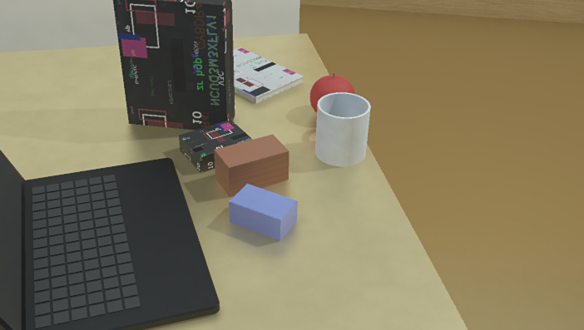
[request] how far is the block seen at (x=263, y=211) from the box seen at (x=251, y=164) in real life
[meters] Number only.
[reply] 0.09
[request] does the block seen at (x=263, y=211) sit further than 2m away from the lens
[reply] No.
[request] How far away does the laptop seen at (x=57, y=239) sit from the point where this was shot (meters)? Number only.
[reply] 0.83
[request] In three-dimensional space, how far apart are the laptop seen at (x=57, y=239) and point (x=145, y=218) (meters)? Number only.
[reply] 0.11
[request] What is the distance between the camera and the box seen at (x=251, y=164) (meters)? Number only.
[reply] 0.92
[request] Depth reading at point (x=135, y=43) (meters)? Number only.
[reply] 1.00
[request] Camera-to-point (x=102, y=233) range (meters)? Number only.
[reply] 0.84
